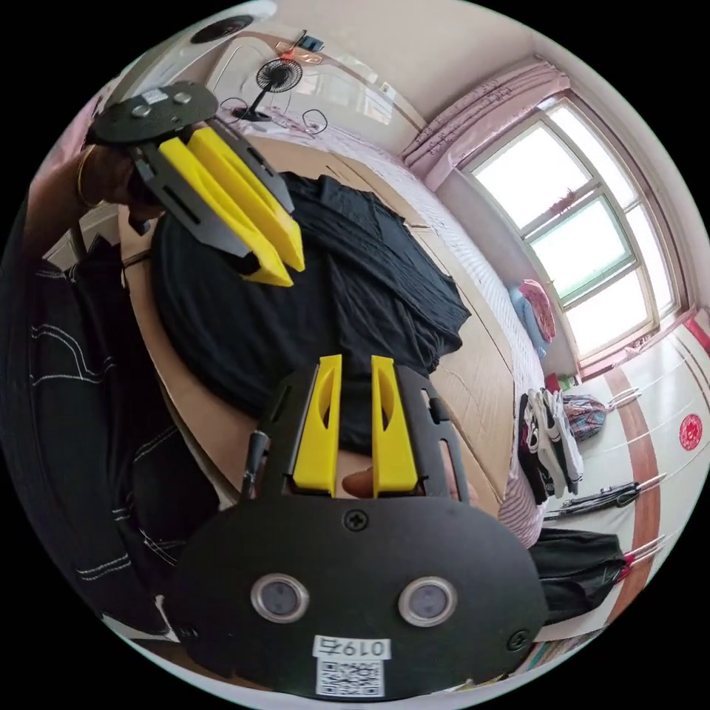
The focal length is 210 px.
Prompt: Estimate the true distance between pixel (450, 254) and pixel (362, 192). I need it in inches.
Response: The distance is about 21.7 in.

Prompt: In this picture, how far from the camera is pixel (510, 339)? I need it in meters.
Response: 1.156 m, roughly.

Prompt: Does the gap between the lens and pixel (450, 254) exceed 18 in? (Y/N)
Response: Y

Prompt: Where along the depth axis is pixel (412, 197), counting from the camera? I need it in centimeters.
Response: 121.2 cm.

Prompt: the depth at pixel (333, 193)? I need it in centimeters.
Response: Roughly 45.1 cm from the viewpoint.

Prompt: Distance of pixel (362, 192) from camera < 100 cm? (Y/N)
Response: Y

